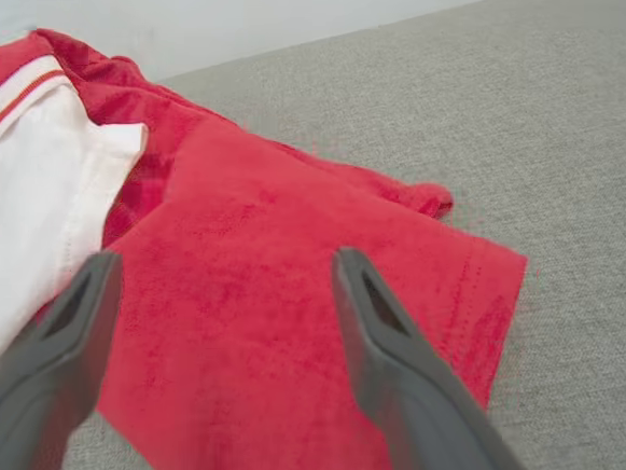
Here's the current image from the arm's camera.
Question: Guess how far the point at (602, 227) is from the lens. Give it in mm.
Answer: 213 mm

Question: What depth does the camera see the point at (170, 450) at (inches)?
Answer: 7 in

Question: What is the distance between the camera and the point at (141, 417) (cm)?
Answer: 18 cm

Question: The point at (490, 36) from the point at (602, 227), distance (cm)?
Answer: 20 cm

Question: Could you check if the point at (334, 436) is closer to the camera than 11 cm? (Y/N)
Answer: N

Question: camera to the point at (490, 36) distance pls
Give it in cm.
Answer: 37 cm

